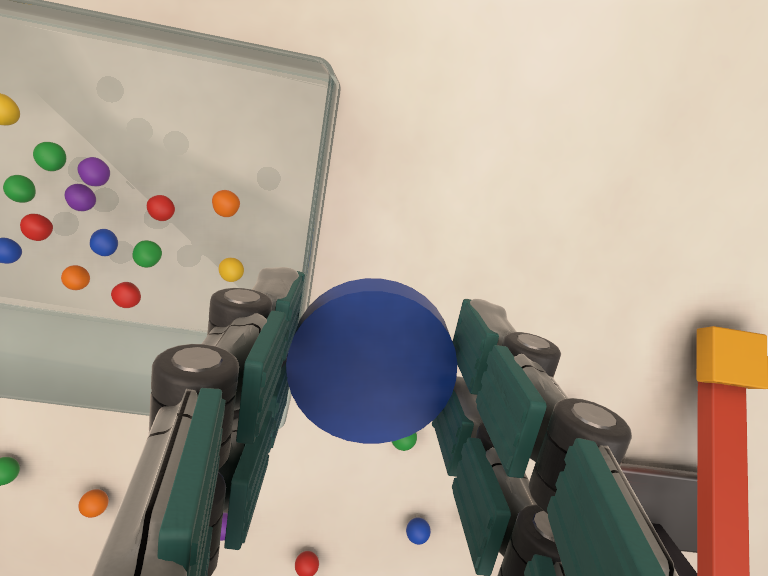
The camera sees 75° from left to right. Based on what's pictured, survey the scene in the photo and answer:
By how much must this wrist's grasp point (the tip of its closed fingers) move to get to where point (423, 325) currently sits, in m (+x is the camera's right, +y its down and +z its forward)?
(0.015, -0.016, 0.002)

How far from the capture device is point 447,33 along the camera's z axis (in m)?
0.390

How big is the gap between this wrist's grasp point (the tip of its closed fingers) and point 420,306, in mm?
26

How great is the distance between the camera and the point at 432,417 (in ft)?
0.521

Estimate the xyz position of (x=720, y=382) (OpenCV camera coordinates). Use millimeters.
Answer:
(300, 84, 448)

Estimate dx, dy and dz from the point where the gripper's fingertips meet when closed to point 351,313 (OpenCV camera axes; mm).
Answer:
(-7, -20, 0)

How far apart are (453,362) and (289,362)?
0.050 metres

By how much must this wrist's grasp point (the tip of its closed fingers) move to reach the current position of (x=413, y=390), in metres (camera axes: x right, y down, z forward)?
(0.012, 0.004, 0.009)

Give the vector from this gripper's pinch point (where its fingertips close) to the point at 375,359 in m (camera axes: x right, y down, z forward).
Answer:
(0.000, -0.006, 0.006)

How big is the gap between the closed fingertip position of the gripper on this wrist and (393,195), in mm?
302

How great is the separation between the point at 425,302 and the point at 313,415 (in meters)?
0.050

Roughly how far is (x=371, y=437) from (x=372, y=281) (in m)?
0.050

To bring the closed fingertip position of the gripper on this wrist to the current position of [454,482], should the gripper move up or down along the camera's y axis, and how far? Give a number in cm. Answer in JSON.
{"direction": "down", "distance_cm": 2.7}

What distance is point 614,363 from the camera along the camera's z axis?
0.493 meters

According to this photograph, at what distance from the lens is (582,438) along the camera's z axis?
0.094 meters

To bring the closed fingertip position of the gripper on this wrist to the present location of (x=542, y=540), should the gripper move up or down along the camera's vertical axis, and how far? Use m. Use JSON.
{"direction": "down", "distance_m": 0.025}

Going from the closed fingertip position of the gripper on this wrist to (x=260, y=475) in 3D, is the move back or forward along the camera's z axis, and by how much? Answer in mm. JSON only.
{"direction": "back", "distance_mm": 25}

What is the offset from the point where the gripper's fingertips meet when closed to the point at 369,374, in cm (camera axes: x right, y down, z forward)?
(-0.1, -0.1, 0.7)

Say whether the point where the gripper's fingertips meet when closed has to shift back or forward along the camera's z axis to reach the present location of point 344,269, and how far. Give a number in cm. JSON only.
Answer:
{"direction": "forward", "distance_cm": 30.1}

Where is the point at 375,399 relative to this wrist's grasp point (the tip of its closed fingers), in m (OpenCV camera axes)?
(0.000, 0.007, 0.010)
